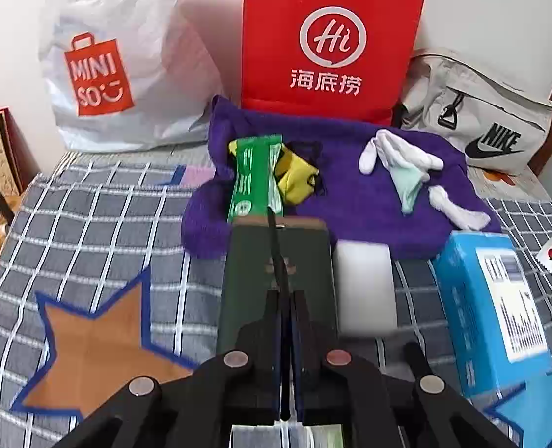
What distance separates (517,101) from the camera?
367 millimetres

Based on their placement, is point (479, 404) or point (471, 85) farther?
point (471, 85)

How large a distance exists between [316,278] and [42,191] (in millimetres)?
349

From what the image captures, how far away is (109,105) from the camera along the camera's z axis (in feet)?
0.962

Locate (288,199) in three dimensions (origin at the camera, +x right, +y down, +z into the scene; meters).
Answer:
(0.013, -0.026, 0.325)

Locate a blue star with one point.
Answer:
(538,412)

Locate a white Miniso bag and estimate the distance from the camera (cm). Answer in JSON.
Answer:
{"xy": [116, 44], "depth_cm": 23.7}

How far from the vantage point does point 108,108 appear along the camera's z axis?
0.296 m

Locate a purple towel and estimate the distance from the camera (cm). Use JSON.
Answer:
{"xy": [347, 196], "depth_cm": 35.3}

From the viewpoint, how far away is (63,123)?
0.331m

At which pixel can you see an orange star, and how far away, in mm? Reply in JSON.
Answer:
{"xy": [101, 338], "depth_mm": 216}

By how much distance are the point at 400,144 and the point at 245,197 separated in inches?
8.03

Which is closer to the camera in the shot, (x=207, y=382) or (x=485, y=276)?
(x=207, y=382)

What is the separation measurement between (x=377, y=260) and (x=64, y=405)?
30.1cm

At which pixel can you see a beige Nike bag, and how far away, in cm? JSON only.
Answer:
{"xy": [480, 122], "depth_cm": 38.1}

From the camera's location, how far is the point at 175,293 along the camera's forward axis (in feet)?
0.832

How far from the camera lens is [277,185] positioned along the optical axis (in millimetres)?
314

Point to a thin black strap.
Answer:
[276,248]

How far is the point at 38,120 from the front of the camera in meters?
0.484

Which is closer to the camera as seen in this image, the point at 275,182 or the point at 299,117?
the point at 275,182

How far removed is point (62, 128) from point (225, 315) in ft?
1.254

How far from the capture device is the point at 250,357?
7.3 cm

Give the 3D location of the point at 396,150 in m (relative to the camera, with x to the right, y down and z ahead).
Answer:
(0.152, -0.093, 0.354)
